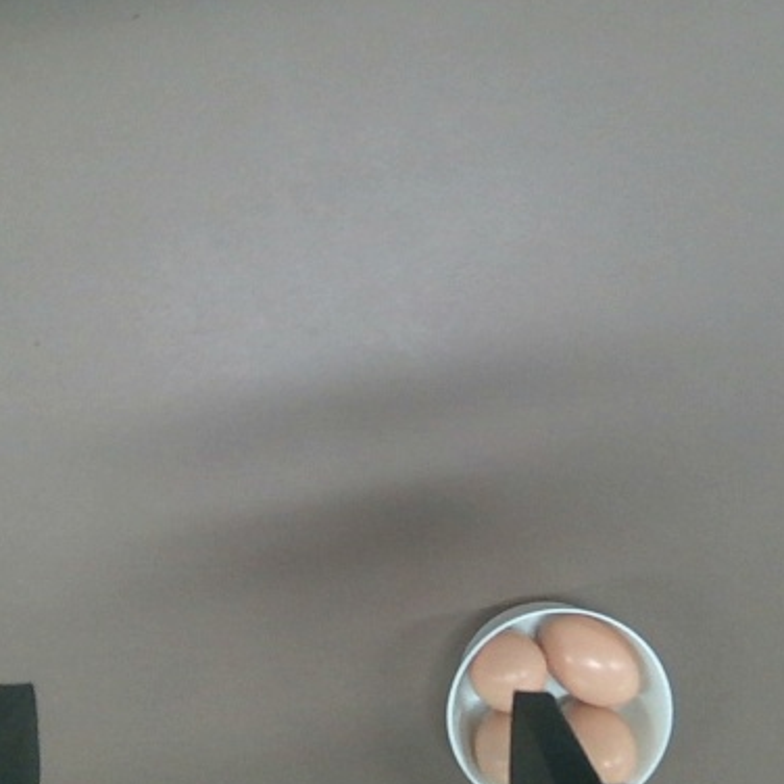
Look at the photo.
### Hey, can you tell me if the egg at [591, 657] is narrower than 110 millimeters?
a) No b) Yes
b) Yes

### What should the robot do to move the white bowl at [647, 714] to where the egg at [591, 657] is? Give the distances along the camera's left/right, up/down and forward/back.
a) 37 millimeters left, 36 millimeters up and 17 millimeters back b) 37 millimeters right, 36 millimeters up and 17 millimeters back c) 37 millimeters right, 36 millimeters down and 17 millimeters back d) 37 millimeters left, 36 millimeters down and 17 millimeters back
a) 37 millimeters left, 36 millimeters up and 17 millimeters back

